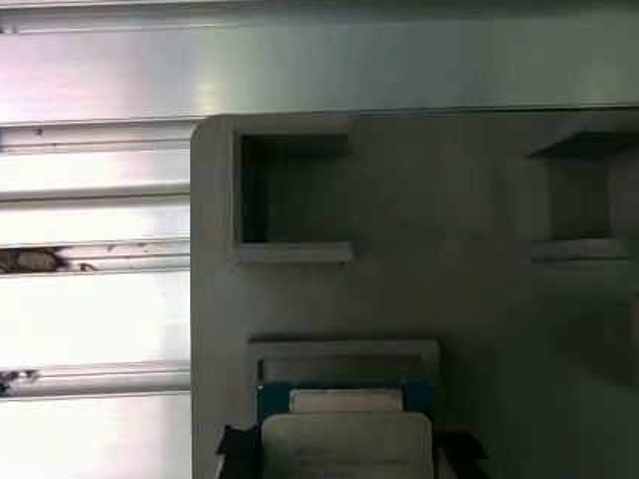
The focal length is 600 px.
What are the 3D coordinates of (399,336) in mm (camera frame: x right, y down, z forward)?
(25, 31, 192)

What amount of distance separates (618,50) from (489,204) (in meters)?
0.071

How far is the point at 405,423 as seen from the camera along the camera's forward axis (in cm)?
14.7

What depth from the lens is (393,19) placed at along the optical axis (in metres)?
0.201

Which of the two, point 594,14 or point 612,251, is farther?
point 594,14

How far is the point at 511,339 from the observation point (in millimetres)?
193

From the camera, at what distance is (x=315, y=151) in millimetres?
183

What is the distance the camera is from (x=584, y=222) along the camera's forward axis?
0.194 meters

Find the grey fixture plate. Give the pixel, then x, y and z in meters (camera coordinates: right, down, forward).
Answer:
(464,294), at (0.046, 0.017, 0.193)

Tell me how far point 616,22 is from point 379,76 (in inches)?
3.30

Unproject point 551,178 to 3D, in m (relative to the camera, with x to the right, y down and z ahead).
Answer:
(0.075, -0.020, 0.194)

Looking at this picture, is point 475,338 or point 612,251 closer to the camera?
point 612,251

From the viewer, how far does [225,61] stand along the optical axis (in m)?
0.197

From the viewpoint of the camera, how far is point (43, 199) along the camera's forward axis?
19.6cm

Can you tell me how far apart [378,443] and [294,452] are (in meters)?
0.020

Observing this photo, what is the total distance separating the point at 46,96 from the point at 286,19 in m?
0.084

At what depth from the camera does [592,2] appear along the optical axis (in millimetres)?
204
